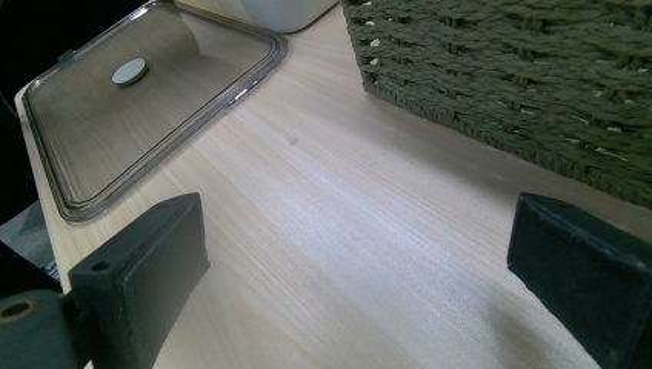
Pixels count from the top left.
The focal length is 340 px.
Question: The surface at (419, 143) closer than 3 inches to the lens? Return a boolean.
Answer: False

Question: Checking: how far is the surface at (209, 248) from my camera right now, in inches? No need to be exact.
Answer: 7 inches

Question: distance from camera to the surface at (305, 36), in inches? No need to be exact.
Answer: 10 inches

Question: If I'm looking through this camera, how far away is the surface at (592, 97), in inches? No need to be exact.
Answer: 4 inches

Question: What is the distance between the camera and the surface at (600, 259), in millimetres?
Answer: 64 millimetres

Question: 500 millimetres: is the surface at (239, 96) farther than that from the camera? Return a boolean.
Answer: False

